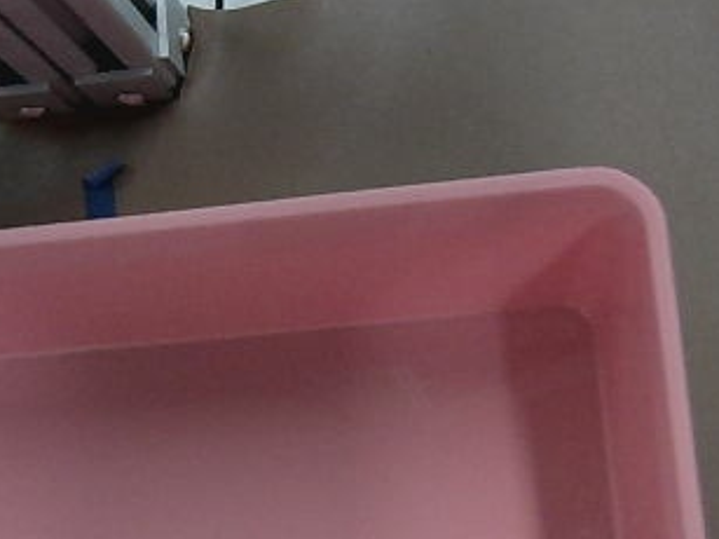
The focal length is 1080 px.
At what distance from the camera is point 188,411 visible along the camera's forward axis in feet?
1.119

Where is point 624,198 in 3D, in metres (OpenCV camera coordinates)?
(0.058, -0.016, 0.233)

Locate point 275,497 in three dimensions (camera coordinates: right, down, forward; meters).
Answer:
(-0.026, 0.070, 0.330)

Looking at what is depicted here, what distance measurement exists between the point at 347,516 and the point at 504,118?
13.5cm

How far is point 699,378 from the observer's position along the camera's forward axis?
12.56 inches

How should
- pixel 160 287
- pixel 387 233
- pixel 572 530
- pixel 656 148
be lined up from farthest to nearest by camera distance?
pixel 656 148 → pixel 572 530 → pixel 160 287 → pixel 387 233

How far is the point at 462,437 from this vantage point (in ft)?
1.066

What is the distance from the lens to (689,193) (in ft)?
1.090

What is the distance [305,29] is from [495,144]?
75 millimetres

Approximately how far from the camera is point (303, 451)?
332mm

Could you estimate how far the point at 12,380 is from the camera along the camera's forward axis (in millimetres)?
353

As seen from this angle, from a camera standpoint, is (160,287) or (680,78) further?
(680,78)

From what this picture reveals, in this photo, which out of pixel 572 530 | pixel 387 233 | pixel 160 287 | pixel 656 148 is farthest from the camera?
pixel 656 148

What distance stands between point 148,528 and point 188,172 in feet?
0.376

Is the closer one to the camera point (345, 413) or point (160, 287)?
point (160, 287)

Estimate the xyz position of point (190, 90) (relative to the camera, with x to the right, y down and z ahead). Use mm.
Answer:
(-56, -59, 364)

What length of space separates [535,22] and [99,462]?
7.81 inches

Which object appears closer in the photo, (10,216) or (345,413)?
(345,413)

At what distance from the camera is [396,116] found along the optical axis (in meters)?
0.353

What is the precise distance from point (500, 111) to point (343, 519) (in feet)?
0.452

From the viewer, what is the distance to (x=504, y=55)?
1.156 ft

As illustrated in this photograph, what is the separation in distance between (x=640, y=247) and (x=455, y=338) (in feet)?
0.340

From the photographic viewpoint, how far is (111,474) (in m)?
0.341
